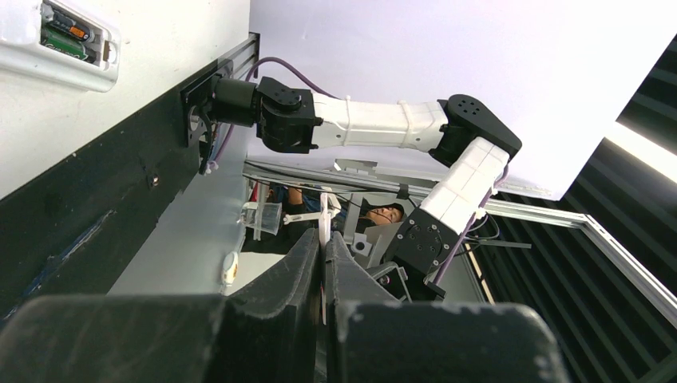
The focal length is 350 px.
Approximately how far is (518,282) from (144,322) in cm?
353.9

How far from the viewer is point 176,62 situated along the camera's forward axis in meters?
0.36

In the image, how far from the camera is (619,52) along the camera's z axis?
77.1 cm

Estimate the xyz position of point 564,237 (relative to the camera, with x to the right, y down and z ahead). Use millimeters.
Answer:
(1722, 315, 2590)

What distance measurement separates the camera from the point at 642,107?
6.999 ft

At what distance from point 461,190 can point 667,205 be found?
2.21 metres

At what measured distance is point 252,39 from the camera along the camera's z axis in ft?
2.27

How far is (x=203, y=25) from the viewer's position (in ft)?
1.36

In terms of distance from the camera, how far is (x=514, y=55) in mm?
769

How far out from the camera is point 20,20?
148mm

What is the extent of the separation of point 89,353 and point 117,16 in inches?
11.64

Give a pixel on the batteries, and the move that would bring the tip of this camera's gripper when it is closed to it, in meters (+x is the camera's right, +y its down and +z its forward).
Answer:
(68,36), offset (-0.140, -0.103, 0.035)

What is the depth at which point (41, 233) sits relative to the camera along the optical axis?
8.29 inches

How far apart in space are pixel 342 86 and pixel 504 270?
3.13m

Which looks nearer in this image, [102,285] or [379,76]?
[102,285]

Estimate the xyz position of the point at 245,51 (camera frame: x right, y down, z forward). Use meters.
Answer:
(-0.170, -0.269, 0.640)

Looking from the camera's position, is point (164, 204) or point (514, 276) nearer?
point (164, 204)

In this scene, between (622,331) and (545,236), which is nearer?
(622,331)
